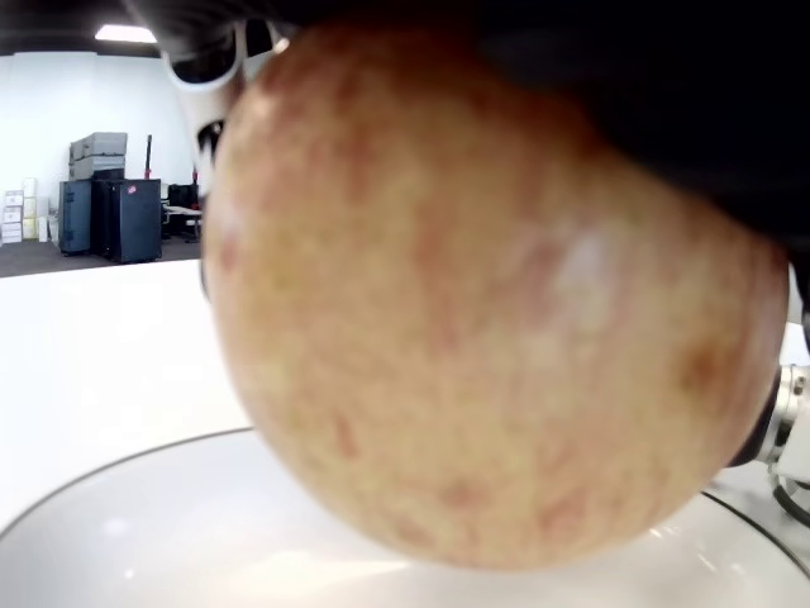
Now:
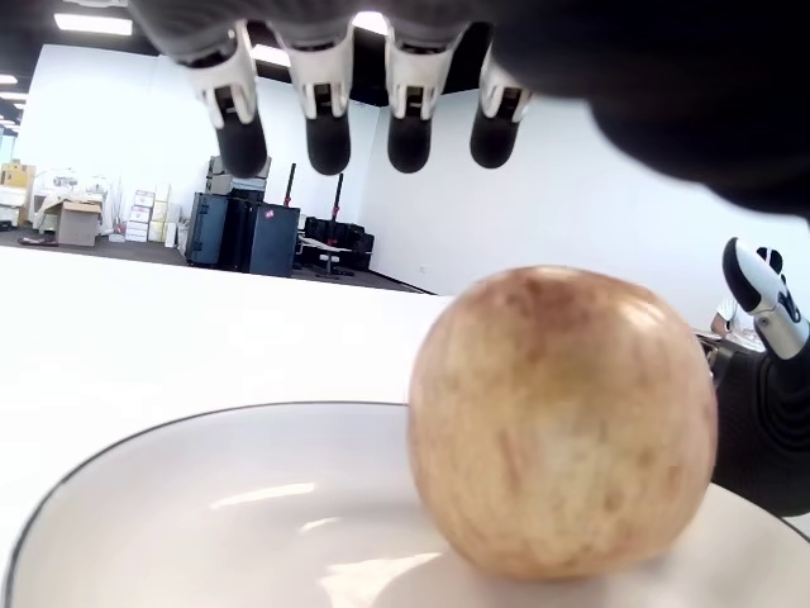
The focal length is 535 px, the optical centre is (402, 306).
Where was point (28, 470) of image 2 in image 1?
out of view
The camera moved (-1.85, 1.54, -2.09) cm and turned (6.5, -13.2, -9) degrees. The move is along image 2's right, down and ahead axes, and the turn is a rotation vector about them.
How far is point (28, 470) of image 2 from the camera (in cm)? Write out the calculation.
Match in image 1: out of view, so can't triangulate
Depth by eye ≈ 12.9 cm
